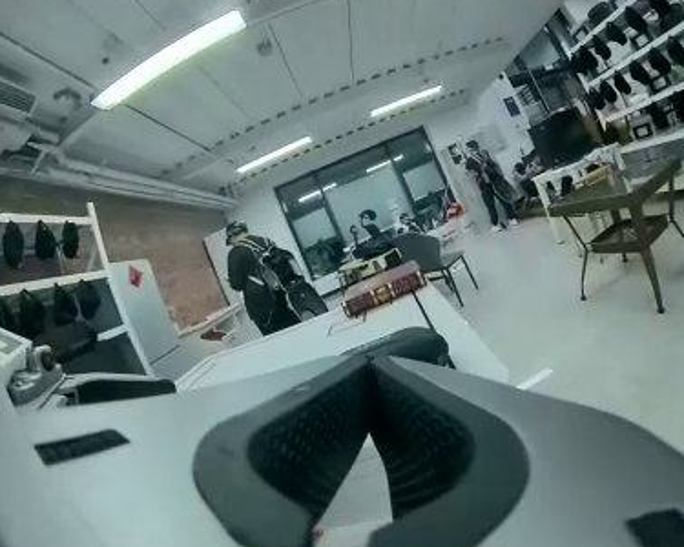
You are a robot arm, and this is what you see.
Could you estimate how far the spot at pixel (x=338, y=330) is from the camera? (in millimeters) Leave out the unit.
656

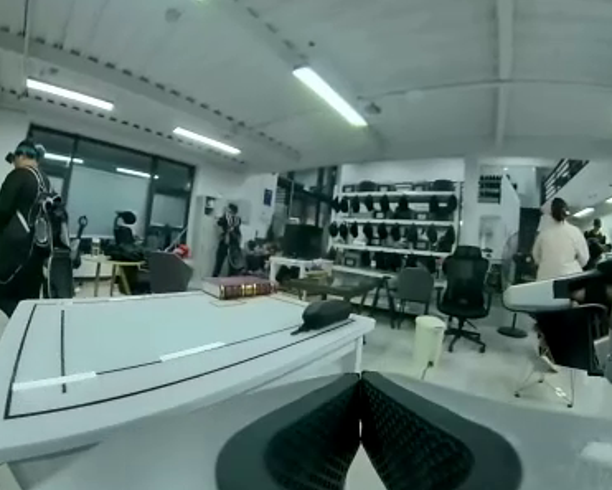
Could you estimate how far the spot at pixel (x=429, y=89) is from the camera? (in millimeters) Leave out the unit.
2200

